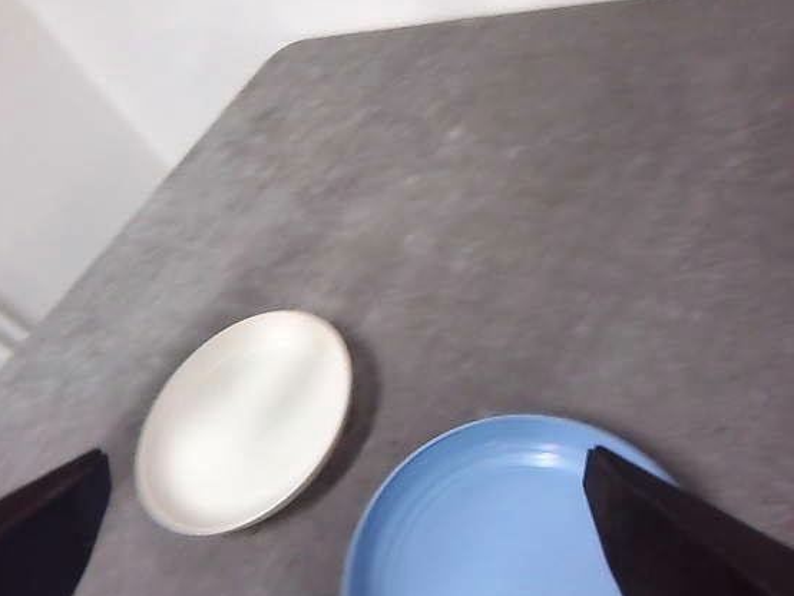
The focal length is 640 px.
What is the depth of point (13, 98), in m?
1.20
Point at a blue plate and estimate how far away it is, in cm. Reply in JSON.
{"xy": [495, 543], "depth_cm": 37.8}
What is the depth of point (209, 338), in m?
0.63
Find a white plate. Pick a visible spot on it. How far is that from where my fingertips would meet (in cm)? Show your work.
Where the fingertips would meet: pixel (352, 468), depth ≈ 12.3 cm
White plate: pixel (247, 420), depth ≈ 53.9 cm
Ahead = object depth - fingertip depth = 53.9 - 12.3 = 41.6 cm
Right of the fingertips ≈ -8.4 cm
Down from the fingertips ≈ 6.0 cm
Total distance = √(ahead² + right² + down²) = √(41.6² + (-8.4)² + 6.0²) = 42.9 cm
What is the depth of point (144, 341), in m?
0.68
